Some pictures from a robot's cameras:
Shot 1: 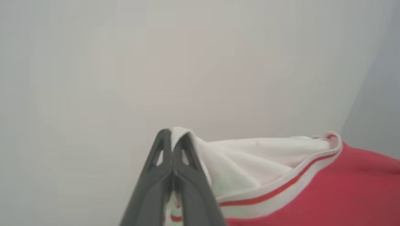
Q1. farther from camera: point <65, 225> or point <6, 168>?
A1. Point <65, 225> is the more distant one.

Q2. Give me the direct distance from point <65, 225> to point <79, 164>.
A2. I'd say 10.0 cm.

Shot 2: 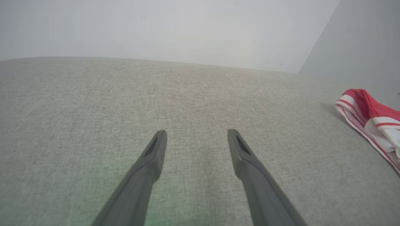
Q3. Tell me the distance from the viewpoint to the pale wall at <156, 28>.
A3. Maybe 43.6 cm.

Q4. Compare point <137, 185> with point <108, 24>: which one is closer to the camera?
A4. Point <137, 185> is nearer the lens.

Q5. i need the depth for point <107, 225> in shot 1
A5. Approximately 38.0 cm.

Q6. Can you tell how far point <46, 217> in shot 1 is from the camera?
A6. 33.5 cm, roughly.

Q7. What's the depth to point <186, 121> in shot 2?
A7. Somewhere near 17.2 cm.

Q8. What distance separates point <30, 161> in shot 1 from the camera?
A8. 31.5 cm from the camera.

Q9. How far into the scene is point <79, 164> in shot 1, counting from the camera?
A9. 35.1 cm.

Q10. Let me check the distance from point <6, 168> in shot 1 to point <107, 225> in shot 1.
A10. Around 18.4 cm, point to point.

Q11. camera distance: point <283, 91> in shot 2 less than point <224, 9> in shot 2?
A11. Yes.

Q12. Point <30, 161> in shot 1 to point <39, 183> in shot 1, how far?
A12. Looks like 3.6 cm.

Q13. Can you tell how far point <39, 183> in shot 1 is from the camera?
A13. Roughly 32.1 cm.

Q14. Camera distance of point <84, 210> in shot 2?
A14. It's about 10.0 cm away.

